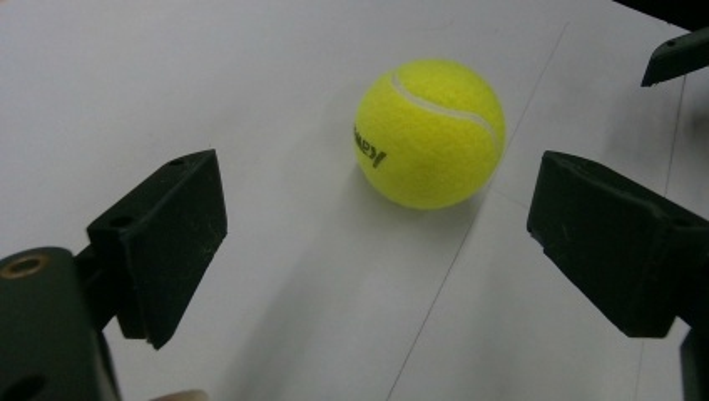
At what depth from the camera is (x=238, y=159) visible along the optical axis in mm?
185

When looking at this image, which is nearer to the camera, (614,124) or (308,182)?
(308,182)

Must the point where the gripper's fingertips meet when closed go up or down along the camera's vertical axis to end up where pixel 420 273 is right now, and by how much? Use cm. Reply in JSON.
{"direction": "down", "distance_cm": 3.2}

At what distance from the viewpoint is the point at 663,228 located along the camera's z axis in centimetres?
6.2

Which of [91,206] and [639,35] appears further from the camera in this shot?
[639,35]

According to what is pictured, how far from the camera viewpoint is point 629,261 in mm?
68

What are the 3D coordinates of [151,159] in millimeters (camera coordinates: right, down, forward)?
(-100, -20, 178)

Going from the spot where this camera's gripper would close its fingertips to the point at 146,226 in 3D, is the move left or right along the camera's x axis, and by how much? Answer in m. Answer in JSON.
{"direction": "left", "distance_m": 0.048}

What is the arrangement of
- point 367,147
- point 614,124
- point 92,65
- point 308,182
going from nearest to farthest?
point 367,147, point 308,182, point 92,65, point 614,124

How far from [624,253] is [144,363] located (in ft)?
0.510

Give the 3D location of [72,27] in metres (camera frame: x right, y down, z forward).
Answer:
(-0.169, -0.104, 0.215)

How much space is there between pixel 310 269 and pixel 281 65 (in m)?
0.130

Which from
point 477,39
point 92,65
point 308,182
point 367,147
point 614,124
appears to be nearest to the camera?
point 367,147

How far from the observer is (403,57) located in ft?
0.786

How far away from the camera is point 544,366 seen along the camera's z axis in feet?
0.509

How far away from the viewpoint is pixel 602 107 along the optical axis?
243 mm

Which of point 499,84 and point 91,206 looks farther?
point 499,84

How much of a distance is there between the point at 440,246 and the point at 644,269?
112 mm

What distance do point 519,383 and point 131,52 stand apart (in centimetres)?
26.5

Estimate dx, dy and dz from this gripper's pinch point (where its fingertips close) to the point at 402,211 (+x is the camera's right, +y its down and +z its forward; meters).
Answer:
(0.014, 0.003, 0.071)

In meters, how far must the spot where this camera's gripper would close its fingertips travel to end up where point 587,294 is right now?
0.056

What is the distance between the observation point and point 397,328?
0.506 feet

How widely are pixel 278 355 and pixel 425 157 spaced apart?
96 mm

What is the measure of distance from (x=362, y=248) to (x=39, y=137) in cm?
16.7

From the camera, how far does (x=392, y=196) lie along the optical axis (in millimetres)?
161

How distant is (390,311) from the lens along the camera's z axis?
0.157 m

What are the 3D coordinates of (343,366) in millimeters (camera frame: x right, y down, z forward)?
(-4, 66, 144)
